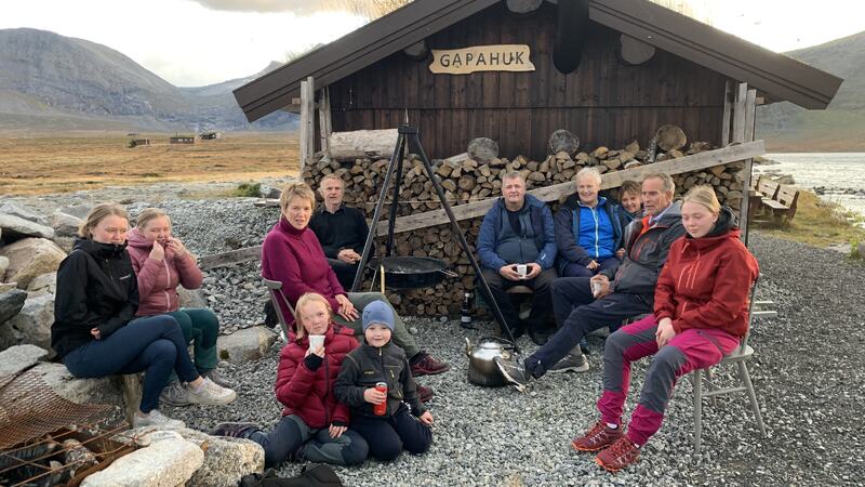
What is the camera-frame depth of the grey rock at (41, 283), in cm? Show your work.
Edge pixels: (27, 287), (55, 287)
Actual size across the line of sight ≈ 27.2 cm
Size in the image = 55 - 27 = 28 px
Focal length ≈ 600 px
Depth = focal length · actual size / size in the image = 600 · 27.2 / 28 = 582.9 cm
